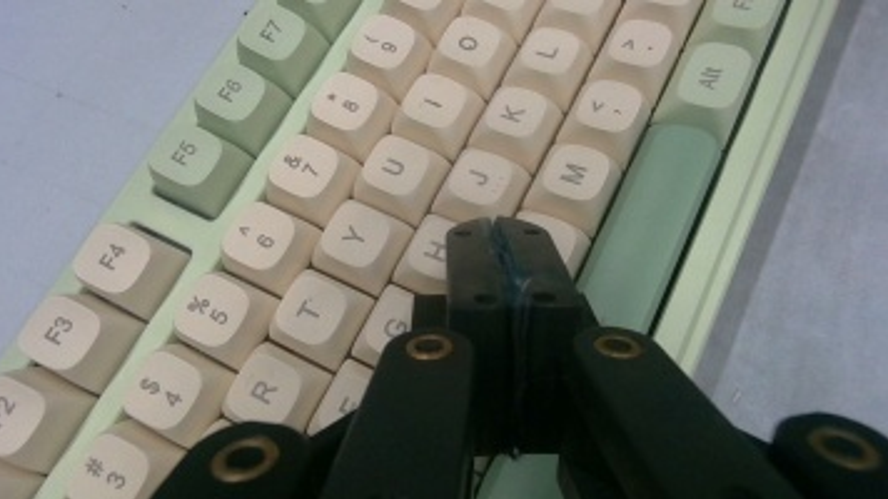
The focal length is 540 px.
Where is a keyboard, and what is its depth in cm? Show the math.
Pixel: (310, 188)
Endpoints: (15, 342), (806, 70)
Size in the image = sqrt((806 - 15)^2 + (342 - 70)^2) = 836 px
Physical size ≈ 18.9 cm
Depth = focal length * physical size / size in the image = 540 * 18.9 / 836 = 12.2 cm
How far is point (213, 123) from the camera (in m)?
0.129
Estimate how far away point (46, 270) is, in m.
0.168
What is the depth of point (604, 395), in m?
0.068
